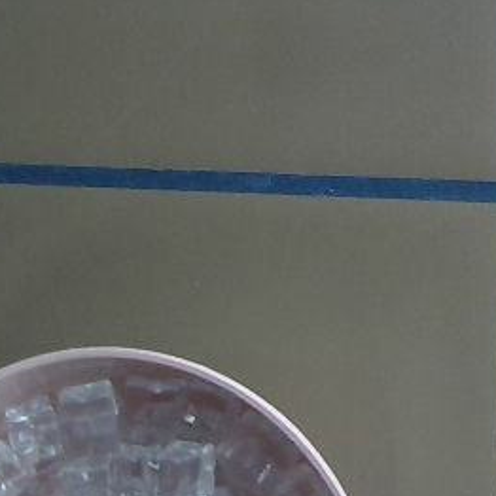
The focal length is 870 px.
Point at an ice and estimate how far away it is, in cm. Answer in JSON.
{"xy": [33, 426], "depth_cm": 35.7}
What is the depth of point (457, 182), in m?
0.407
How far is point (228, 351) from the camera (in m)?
0.407
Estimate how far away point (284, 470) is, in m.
0.347
